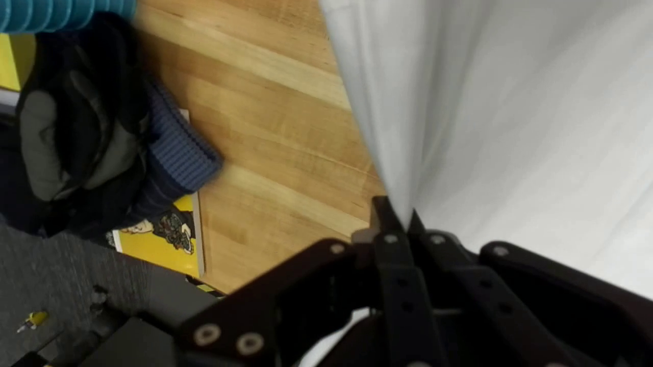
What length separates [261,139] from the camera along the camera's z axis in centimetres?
39.2

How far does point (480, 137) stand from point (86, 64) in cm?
34.8

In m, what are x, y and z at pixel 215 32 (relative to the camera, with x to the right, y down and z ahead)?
(-0.108, -0.146, 0.361)

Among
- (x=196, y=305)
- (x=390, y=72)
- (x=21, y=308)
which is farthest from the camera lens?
(x=21, y=308)

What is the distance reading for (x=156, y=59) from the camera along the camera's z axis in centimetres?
39.6

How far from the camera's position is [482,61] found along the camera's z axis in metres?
0.285

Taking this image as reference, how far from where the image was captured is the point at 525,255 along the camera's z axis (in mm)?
116

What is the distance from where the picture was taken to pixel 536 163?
11.41 inches

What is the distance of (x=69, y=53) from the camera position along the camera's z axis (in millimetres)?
331

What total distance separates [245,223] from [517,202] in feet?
0.960

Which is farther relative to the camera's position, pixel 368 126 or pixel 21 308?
pixel 21 308

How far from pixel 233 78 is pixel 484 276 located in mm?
332

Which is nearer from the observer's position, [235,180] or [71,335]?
[235,180]

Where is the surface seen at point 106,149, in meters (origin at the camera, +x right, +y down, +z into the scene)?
(-0.226, -0.035, 0.385)

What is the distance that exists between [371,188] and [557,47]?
0.621 ft

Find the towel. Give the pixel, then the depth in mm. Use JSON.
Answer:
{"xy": [535, 127], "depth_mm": 284}

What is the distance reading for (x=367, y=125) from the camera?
0.490 feet

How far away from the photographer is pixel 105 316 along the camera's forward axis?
8.158 feet
